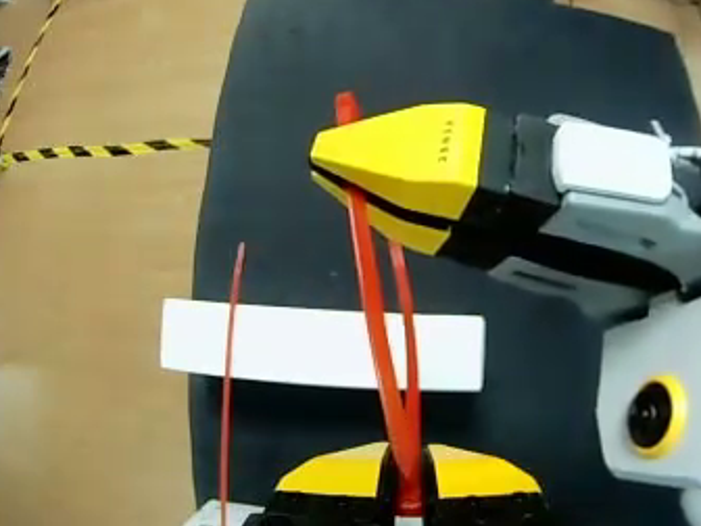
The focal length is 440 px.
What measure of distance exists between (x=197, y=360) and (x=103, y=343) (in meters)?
1.15

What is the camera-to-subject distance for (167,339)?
1.194ft

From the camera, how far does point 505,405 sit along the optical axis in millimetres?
439

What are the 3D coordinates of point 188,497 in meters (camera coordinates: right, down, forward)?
(-0.520, 0.711, 1.161)

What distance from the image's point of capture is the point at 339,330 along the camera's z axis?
14.06 inches

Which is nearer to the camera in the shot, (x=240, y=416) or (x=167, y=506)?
(x=240, y=416)

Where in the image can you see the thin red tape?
[384,360]

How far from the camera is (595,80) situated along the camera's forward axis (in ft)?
1.65

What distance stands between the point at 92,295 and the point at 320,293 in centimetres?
117.6

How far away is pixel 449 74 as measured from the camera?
0.51 metres

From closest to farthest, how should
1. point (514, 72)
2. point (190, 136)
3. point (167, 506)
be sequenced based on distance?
point (514, 72)
point (167, 506)
point (190, 136)

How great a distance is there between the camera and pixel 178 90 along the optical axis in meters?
1.41

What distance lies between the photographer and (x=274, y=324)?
1.185 feet

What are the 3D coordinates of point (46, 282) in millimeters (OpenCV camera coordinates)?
(-1102, 73, 1319)

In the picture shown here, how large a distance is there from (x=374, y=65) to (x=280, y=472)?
19.50 inches

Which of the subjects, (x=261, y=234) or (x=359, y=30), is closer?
(x=261, y=234)

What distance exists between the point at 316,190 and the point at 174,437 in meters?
1.06

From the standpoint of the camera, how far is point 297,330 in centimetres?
35.9
